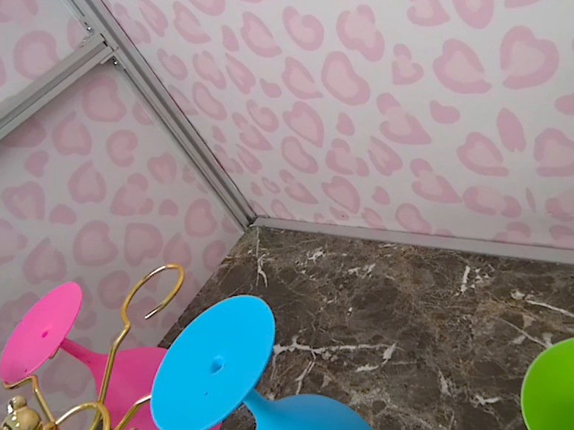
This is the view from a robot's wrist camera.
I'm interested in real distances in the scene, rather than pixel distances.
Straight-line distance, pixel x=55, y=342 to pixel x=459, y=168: 46 centimeters.
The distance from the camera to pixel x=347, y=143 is 69 centimeters.
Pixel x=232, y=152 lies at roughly 90 centimeters from the camera.
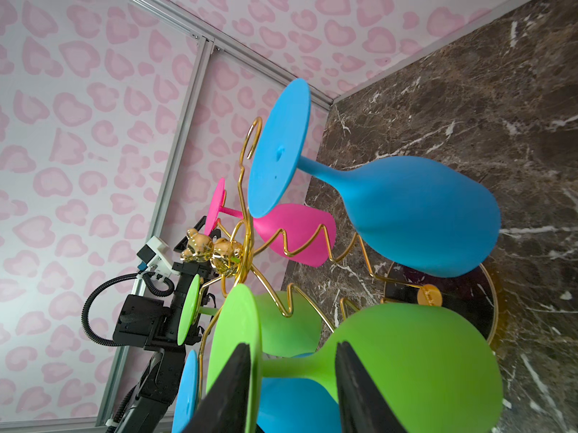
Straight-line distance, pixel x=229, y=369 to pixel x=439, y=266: 16 centimeters.
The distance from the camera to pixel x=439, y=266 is 18 centimeters.
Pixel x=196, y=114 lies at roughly 69 centimeters from the camera.
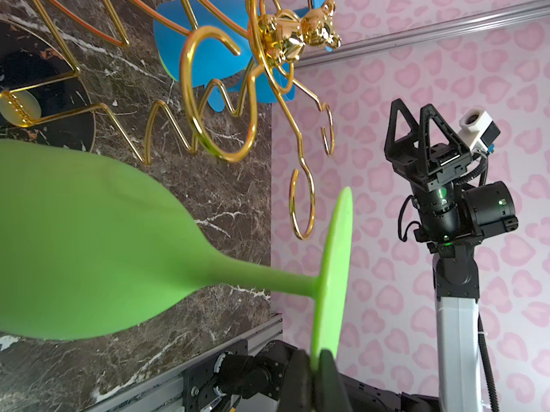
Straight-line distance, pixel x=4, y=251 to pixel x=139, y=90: 41 centimeters.
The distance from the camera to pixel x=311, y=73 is 98 centimeters.
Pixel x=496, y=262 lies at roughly 73 centimeters from the camera.
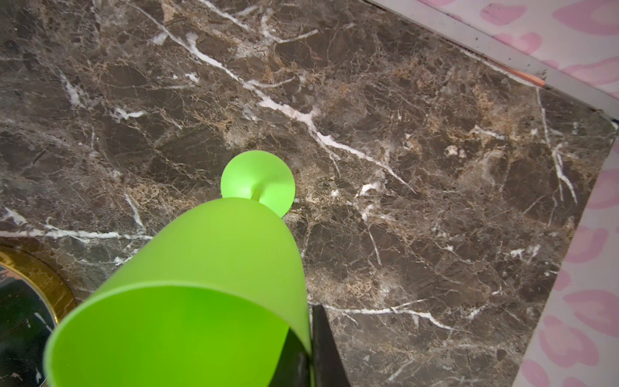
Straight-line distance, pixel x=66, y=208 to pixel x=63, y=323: 22 centimeters.
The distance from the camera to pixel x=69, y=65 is 20 centimeters.
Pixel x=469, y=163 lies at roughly 26 centimeters from the camera.
